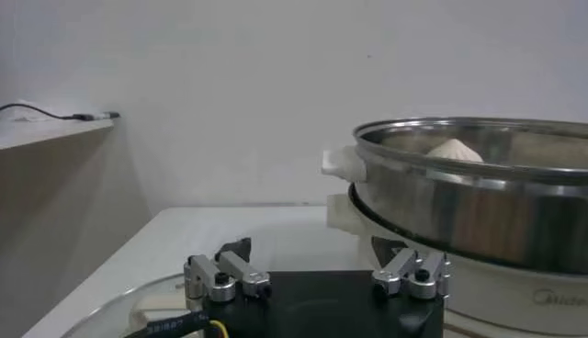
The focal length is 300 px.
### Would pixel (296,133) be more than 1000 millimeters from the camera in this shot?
Nope.

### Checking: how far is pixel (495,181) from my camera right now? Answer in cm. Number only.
20.3

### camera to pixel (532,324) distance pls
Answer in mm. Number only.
224

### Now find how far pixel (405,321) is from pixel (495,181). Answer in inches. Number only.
5.0

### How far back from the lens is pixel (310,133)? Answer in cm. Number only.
66.3

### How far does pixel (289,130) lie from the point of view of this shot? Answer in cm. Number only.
66.3

